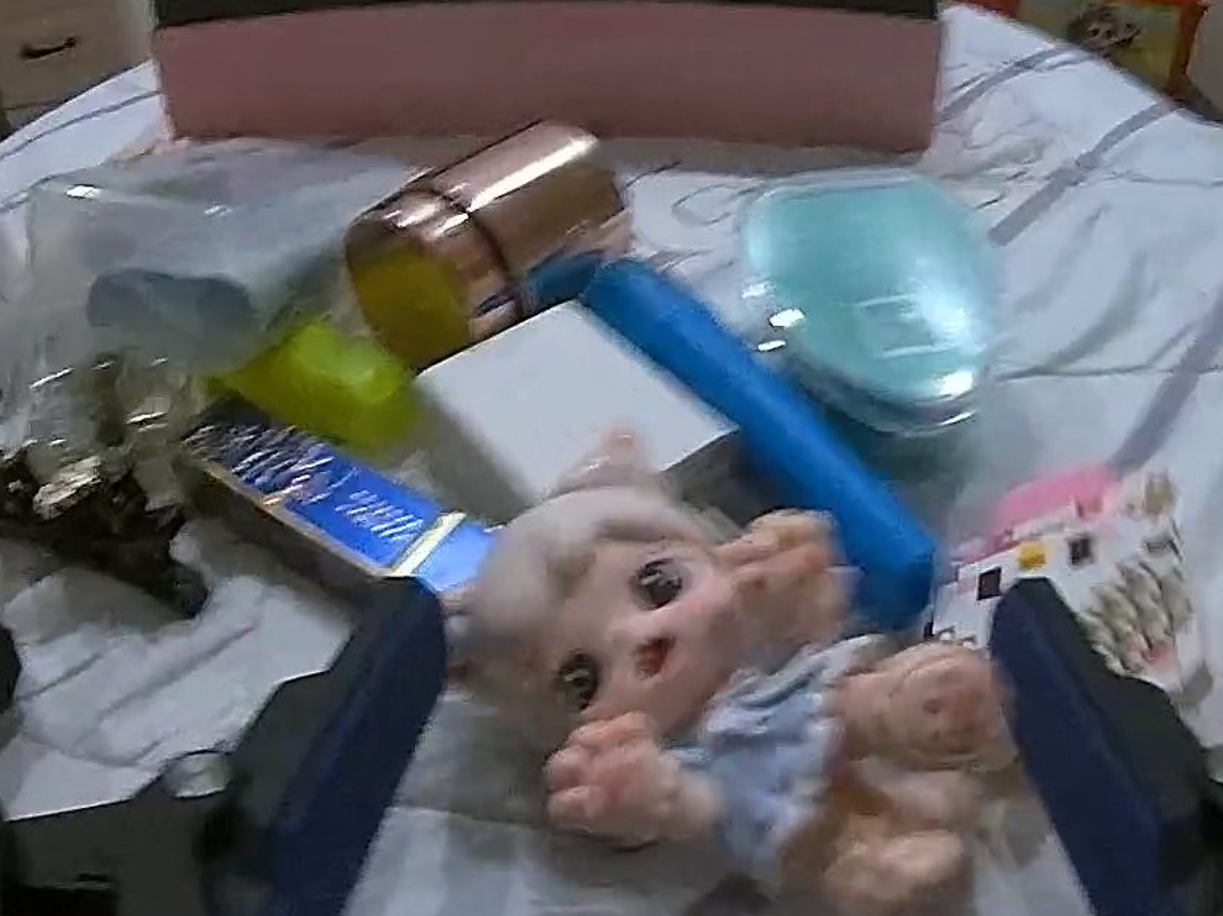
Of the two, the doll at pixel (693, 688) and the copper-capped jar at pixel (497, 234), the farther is the copper-capped jar.
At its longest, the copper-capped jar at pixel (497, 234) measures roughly 0.06 metres.
